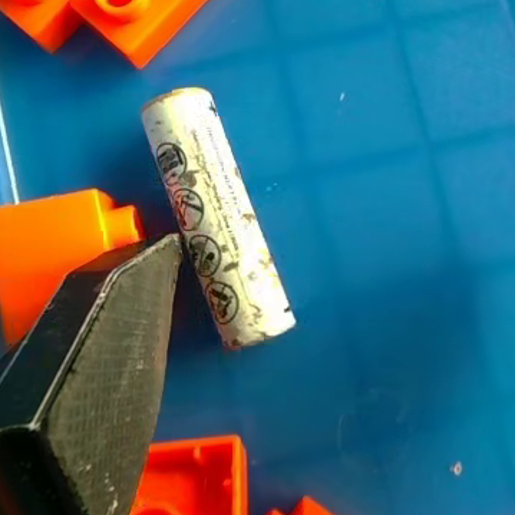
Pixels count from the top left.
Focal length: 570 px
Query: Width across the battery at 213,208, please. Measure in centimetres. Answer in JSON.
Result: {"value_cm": 1.3}
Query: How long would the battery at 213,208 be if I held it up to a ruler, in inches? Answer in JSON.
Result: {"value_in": 1.8}
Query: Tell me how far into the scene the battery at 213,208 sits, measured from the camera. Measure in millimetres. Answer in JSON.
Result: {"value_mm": 97}
